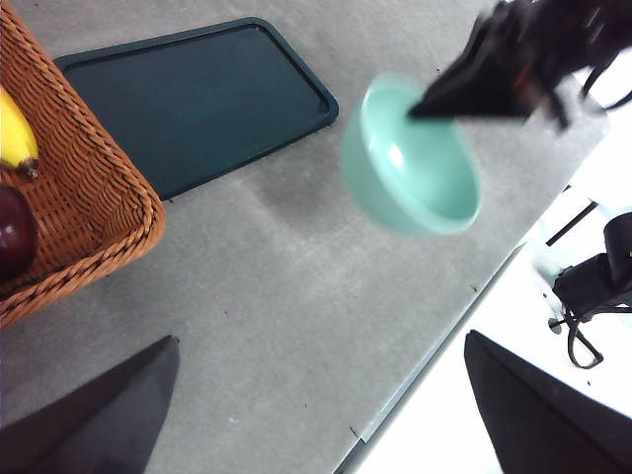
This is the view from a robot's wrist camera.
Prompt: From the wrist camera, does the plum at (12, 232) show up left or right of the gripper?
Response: For the plum at (12, 232), it's left.

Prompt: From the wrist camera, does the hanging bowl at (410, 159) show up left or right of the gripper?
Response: For the hanging bowl at (410, 159), it's right.

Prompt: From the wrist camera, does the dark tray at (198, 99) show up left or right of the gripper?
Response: For the dark tray at (198, 99), it's left.

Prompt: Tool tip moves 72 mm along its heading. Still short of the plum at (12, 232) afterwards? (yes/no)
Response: Yes.

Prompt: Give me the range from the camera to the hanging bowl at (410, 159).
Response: Maybe 407 mm.

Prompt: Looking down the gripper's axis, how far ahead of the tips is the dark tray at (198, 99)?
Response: 371 mm or so.

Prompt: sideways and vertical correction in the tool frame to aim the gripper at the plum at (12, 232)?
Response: Move 190 mm left and 22 mm down.

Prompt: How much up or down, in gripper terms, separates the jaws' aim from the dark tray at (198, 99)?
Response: Move 43 mm up.

